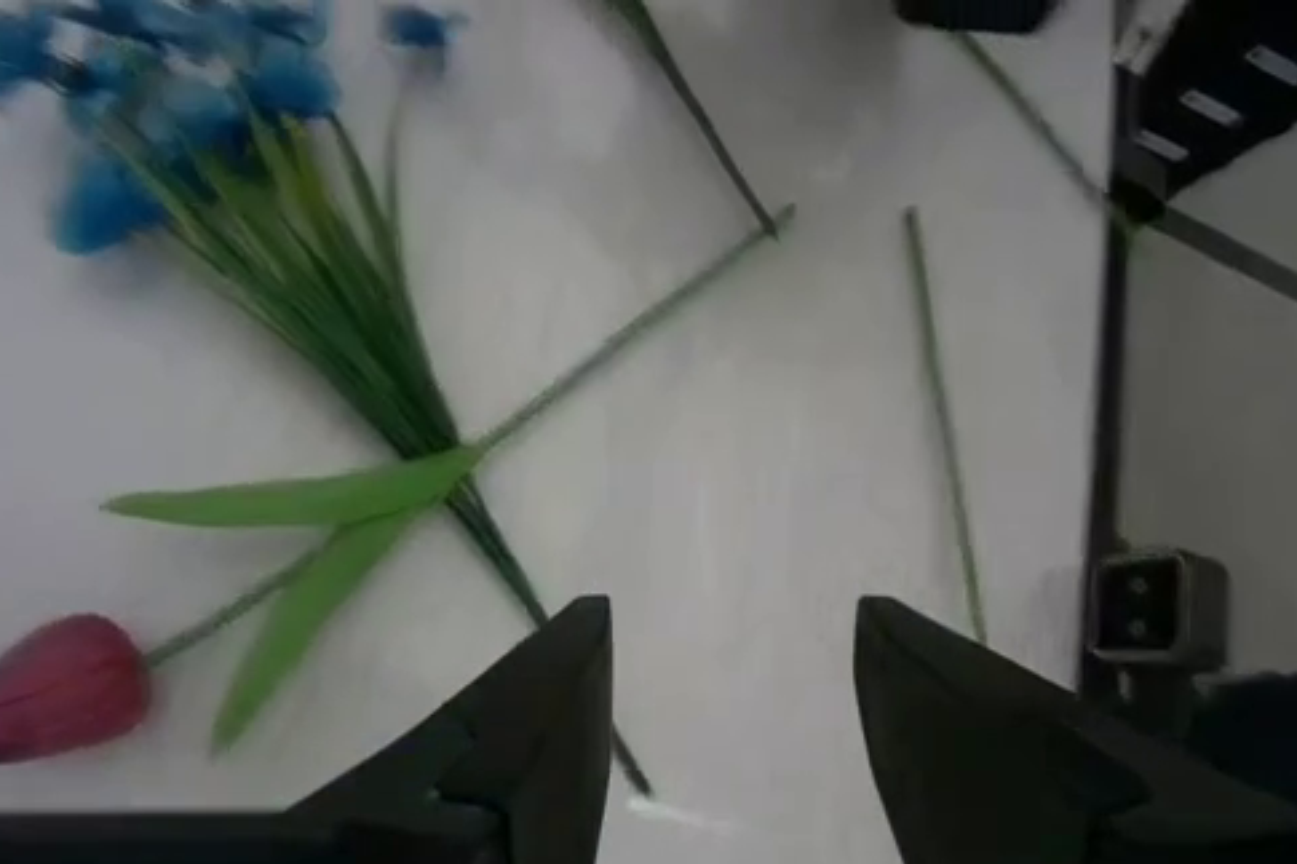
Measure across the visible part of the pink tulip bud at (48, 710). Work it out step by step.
Real size: about 3.1 cm
Edge pixels: (27, 636), (60, 752)
Size in the image = sqrt((60 - 27)^2 + (752 - 636)^2) = 121 px
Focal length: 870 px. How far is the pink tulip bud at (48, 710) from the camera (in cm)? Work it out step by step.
Distance = focal length * real size / size in the image = 870 * 3.1 / 121 = 22.3 cm
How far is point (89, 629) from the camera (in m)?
0.231
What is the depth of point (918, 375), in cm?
37.6
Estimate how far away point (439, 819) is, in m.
0.055
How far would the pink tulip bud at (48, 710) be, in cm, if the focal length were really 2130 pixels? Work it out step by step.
Distance = focal length * real size / size in the image = 2130 * 3.1 / 121 = 54.6 cm
